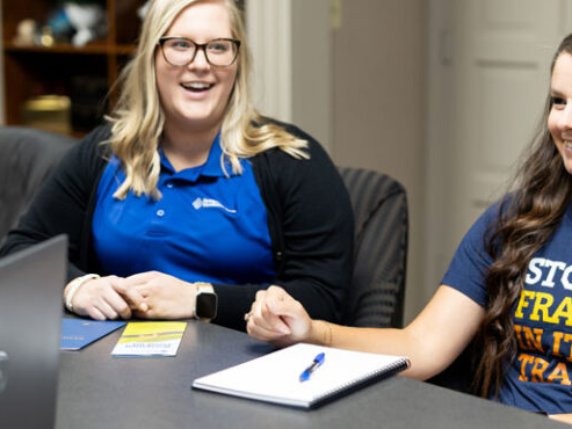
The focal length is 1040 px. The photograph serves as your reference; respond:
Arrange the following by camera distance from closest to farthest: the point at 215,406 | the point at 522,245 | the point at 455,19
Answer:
the point at 215,406 → the point at 522,245 → the point at 455,19

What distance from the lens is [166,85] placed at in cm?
219

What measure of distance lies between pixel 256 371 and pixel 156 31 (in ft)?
3.12

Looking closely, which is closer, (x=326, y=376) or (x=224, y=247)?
(x=326, y=376)

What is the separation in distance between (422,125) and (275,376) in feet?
8.56

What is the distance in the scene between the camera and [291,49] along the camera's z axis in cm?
351

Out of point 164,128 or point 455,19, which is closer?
point 164,128

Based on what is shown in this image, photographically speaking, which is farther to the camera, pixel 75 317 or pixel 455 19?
pixel 455 19

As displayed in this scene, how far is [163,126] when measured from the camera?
2222 mm

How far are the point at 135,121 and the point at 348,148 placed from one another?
5.44ft

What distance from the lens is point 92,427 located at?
1.33m

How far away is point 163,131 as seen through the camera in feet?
7.35

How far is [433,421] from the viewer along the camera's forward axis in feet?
4.39

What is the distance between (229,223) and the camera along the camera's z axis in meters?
2.13

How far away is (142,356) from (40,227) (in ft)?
2.33

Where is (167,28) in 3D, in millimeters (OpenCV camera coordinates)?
(-248, -390, 2196)

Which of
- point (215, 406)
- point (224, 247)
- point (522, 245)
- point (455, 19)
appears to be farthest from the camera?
point (455, 19)

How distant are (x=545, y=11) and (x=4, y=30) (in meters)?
2.66

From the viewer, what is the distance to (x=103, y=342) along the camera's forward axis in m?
1.71

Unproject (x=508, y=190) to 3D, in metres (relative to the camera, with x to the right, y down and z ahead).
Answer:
(0.41, -0.04, 1.90)

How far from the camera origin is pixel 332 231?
213 cm

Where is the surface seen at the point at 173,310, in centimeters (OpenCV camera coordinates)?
(-20, 17, 185)

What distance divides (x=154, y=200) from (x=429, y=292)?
6.78ft
